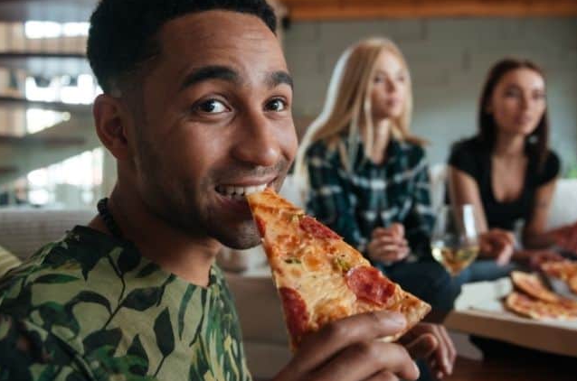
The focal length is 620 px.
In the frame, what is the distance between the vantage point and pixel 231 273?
2449 millimetres

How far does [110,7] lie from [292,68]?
18.7ft

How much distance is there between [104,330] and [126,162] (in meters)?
0.21

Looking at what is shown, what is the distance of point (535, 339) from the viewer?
113 centimetres

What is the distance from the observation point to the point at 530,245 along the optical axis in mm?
2427

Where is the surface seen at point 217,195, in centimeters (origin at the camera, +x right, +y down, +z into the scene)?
(-7, 1, 63)

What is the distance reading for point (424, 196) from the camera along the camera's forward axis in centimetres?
227

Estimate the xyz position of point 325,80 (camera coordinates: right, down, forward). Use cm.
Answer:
(37, -112, 639)

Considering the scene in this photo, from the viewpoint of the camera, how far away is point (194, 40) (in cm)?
63

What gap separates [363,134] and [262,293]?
2.30 ft

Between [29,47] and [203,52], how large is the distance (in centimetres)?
451

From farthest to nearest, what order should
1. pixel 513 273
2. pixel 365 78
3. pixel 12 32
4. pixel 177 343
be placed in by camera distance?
pixel 12 32, pixel 365 78, pixel 513 273, pixel 177 343

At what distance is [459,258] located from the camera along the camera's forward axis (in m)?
1.46

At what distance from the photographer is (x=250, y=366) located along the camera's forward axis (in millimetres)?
2356

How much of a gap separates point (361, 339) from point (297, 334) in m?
0.07

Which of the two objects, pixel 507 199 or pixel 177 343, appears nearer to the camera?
pixel 177 343

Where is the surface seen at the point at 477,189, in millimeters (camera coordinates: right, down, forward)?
(791, -6, 2585)

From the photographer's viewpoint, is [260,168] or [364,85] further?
[364,85]

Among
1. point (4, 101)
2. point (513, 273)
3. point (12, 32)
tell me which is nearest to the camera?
point (513, 273)

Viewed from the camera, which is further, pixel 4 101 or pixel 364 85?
pixel 4 101

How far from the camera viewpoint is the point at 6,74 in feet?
15.3

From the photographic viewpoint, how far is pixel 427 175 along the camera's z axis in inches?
91.0

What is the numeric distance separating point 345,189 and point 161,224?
62.2 inches
